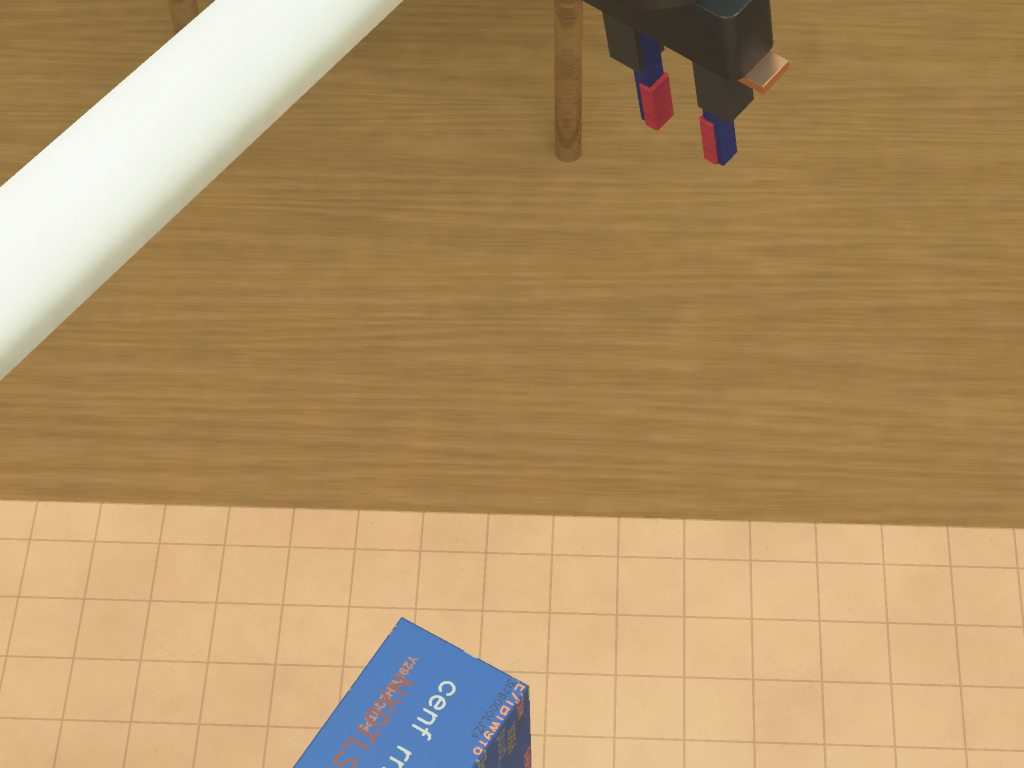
> i need the depth for the surface at (661, 118)
around 108.3 centimetres
> How far does the camera sit from the surface at (732, 119)?
around 102.4 centimetres
> I'd like to know which is nearer the camera: the surface at (645, 138) or the surface at (717, 75).
the surface at (717, 75)
